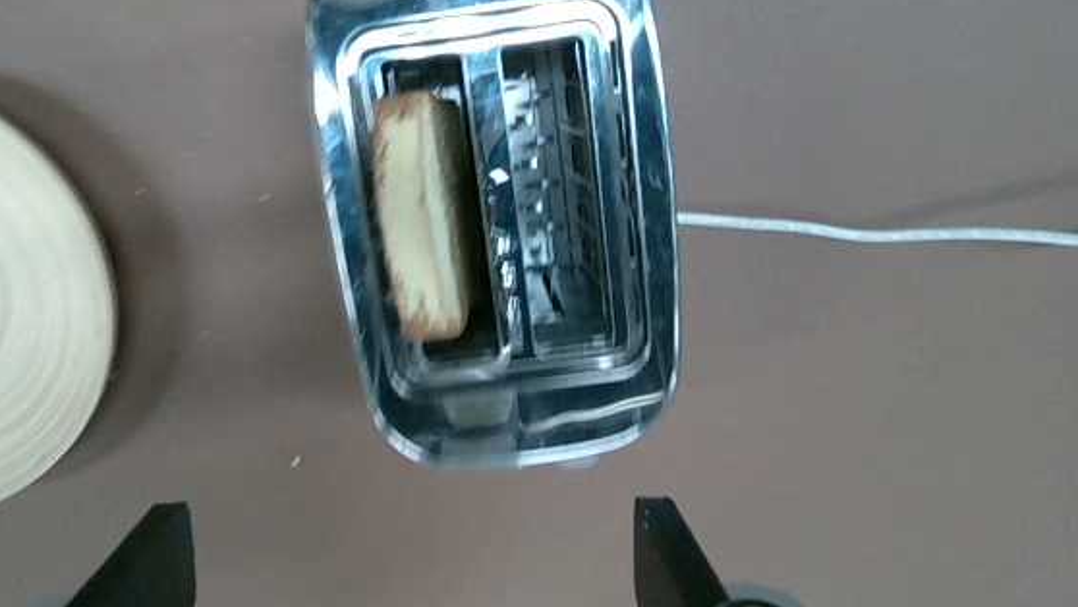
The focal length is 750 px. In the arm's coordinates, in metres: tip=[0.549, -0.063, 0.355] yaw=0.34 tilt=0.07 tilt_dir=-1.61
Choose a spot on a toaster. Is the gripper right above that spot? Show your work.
Toaster: at (493, 8)
Spot straight below the gripper: (443, 322)
Offset right in the image ≈ 0.021 m
Offset up in the image ≈ 0.126 m
Image right, in the arm's axes = (cos(yaw), sin(yaw)) = (cos(0.34), sin(0.34)) = (0.943, 0.333)
Image up, in the arm's axes = (-sin(yaw), cos(yaw)) = (-0.333, 0.943)
Move = offset right × image right + offset up × image up = 0.021 × (0.943, 0.333) + 0.126 × (-0.333, 0.943) = (-0.022, 0.126) m
New position = tip + move = (0.549, -0.063) + (-0.022, 0.126) = (0.527, 0.063) m
Distance to move = √((-0.022)² + 0.126²) = 0.128 m
Lined up (within 0.02 m)? 0.128 ≥ 0.02, so no
